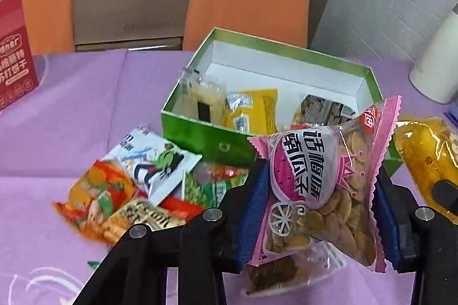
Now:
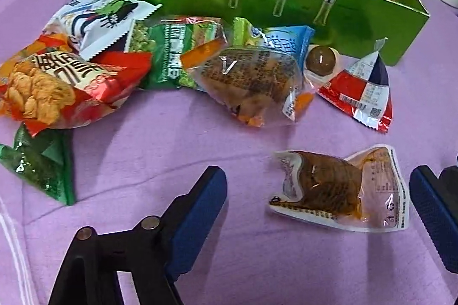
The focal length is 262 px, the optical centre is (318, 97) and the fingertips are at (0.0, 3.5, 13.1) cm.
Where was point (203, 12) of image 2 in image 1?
[234, 162]
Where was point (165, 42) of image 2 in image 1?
[213, 196]
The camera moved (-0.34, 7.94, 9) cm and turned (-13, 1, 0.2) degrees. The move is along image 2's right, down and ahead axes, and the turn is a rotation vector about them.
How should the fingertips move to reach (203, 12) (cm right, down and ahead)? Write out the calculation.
In image 1: (234, 162)
Lens distortion: too large to triangulate
Estimated depth ≈ 19.3 cm
Right of the camera ≈ -9.5 cm
Down from the camera ≈ -7.0 cm
Offset = (right, down, depth) - fingertips = (-9.5, -7.0, 19.3) - (0.0, 3.5, 13.1) = (-9.5, -10.5, 6.2) cm
Between the fingers? no
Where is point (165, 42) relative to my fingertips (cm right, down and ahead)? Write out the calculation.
In image 1: (213, 196)
Lens distortion: too large to triangulate
Estimated depth ≈ 14.9 cm
Right of the camera ≈ -10.1 cm
Down from the camera ≈ -3.6 cm
Offset = (right, down, depth) - fingertips = (-10.1, -3.6, 14.9) - (0.0, 3.5, 13.1) = (-10.1, -7.1, 1.8) cm
Between the fingers? no
